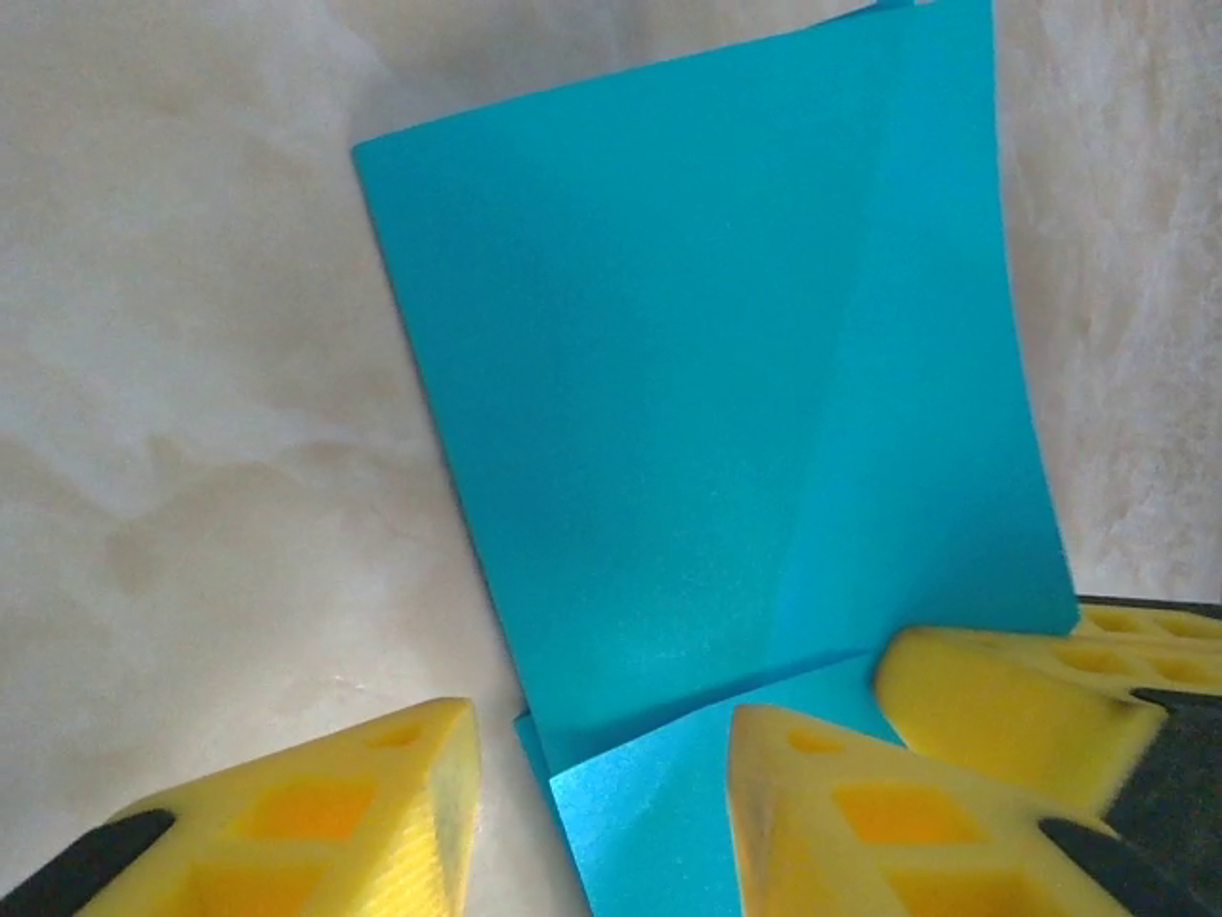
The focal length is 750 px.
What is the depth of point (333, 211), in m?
0.10
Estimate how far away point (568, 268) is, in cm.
11.4
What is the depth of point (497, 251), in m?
0.11
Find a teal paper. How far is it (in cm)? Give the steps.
Location: (701, 295)
Opposite edges: (667, 64), (833, 652)
Size in pixels = √((833 − 667)² + (652 − 64)²) = 611 px
True size ≈ 10.1 cm
Depth = focal length × true size ÷ size in pixels = 750 × 10.1 ÷ 611 = 12.4 cm
